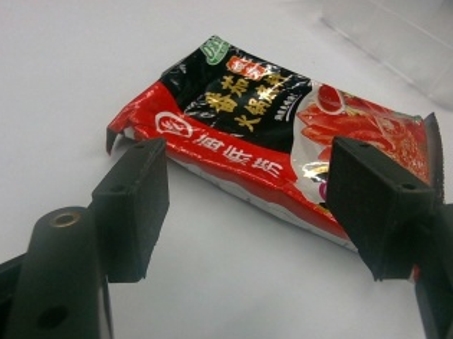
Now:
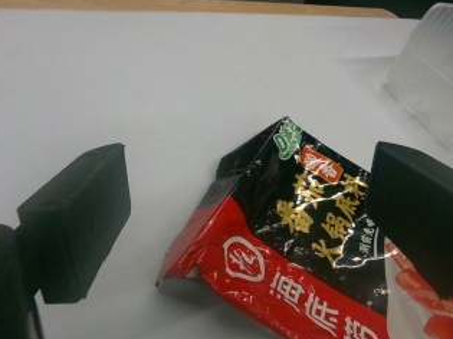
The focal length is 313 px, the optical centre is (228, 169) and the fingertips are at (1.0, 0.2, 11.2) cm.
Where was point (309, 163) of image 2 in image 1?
[237, 67]
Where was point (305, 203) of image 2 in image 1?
[231, 93]
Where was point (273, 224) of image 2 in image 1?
[202, 107]
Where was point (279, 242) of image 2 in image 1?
[207, 118]
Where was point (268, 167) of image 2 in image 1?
[196, 69]
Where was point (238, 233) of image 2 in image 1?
[169, 110]
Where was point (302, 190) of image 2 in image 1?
[229, 86]
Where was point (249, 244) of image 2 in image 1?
[180, 119]
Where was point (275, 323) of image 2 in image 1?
[197, 157]
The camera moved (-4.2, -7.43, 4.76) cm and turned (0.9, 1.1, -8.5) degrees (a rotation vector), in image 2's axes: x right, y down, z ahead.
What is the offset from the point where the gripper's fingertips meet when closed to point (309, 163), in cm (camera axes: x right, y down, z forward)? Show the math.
Match in image 1: (237, 67)
Lens distortion: small
With the camera's turn undone = (237, 67) rotated by (-0.9, -1.1, 8.5) degrees = (246, 74)
Disparity in y = 74 − 163 = -89 px
Pixels from centre = 74 − 169 = -95 px
Depth = (focal length × move down − pixels from centre × move ahead) ÷ disparity = (313 × (-7.43) − (-95) × 4.76) ÷ (-89) = (-2325.59 − (-452.2)) ÷ (-89) = -1873.39 ÷ (-89) = 21.0 cm
Right of the camera = (x − centre x) × depth ÷ focal length = (309 − 228) × 21.0 ÷ 313 = 5.4 cm
Down from the camera = (y − centre y) × depth ÷ focal length = (163 − 169) × 21.0 ÷ 313 = -0.4 cm
From the fingertips = (right, down, depth) − fingertips = (5.4, -0.4, 21.0) − (1.0, 0.2, 11.2) = (4.4, -0.6, 9.8) cm
Would the fingertips close on that exact spot? no
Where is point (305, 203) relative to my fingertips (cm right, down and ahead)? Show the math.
Match in image 1: (231, 93)
Lens distortion: small
With the camera's turn undone = (231, 93) rotated by (-0.9, -1.1, 8.5) degrees = (236, 99)
Disparity in y = 99 − 203 = -104 px
Pixels from centre = 99 − 169 = -70 px
Depth = (focal length × move down − pixels from centre × move ahead) ÷ disparity = (313 × (-7.43) − (-70) × 4.76) ÷ (-104) = (-2325.59 − (-333.2)) ÷ (-104) = -1992.39 ÷ (-104) = 19.2 cm
Right of the camera = (x − centre x) × depth ÷ focal length = (305 − 228) × 19.2 ÷ 313 = 4.7 cm
Down from the camera = (y − centre y) × depth ÷ focal length = (203 − 169) × 19.2 ÷ 313 = 2.1 cm
From the fingertips = (right, down, depth) − fingertips = (4.7, 2.1, 19.2) − (1.0, 0.2, 11.2) = (3.7, 1.9, 8.0) cm
Would the fingertips close on that exact spot? no
